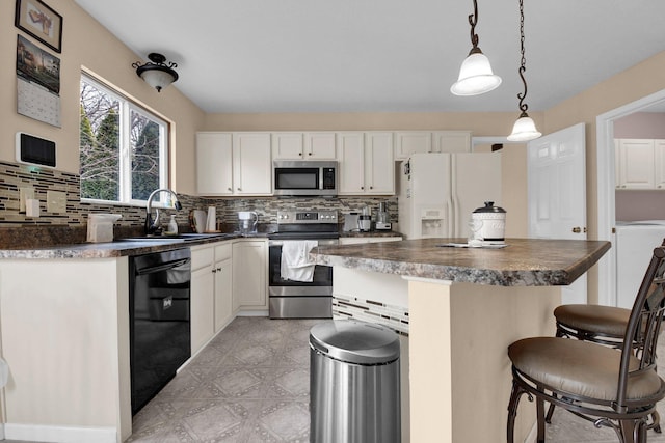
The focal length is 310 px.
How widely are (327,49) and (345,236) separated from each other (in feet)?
5.92

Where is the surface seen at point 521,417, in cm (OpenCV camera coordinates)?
(82, 85, 134)

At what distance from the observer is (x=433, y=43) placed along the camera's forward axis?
95.3 inches

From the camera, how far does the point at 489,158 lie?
130 inches

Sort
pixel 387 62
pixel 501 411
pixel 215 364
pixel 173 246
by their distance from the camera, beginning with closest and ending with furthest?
pixel 501 411 → pixel 173 246 → pixel 215 364 → pixel 387 62

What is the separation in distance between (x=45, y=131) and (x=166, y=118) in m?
1.43

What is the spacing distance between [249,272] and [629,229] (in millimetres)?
3920

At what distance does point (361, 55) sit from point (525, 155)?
11.9 feet

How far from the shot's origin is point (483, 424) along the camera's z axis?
0.98 metres

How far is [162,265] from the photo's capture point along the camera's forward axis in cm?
178

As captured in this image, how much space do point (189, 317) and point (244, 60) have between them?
84.4 inches

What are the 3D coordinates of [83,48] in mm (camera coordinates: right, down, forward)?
(-1618, -1128, 1999)

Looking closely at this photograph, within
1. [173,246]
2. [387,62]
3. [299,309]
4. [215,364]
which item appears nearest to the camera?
[173,246]

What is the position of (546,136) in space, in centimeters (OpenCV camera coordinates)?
(251, -100, 362)

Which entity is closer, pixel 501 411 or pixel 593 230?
pixel 501 411

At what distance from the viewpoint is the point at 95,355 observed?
56.1 inches

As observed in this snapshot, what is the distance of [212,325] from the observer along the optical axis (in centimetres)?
259

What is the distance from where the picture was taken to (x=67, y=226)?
5.98ft

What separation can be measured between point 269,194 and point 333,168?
826 mm

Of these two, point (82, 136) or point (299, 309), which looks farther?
point (299, 309)

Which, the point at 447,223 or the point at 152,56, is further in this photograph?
the point at 447,223

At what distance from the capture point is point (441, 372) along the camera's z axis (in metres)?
0.79

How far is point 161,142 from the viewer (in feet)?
10.3
